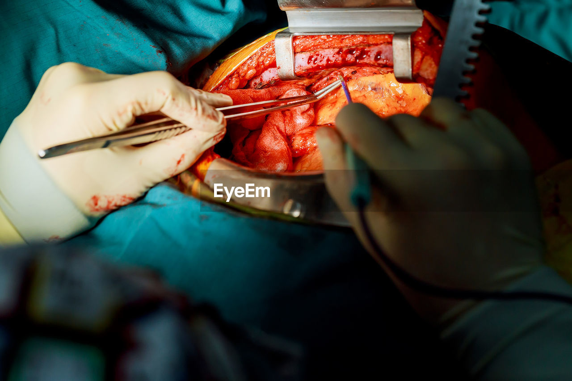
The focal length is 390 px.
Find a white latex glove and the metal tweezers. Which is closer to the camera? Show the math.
White latex glove: pixel (441, 198), depth ≈ 20.3 cm
Metal tweezers: pixel (175, 126), depth ≈ 27.5 cm
Depths: 20.3 < 27.5
Closer: white latex glove
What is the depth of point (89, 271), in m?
0.126
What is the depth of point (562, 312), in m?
0.187
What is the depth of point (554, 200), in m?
0.256
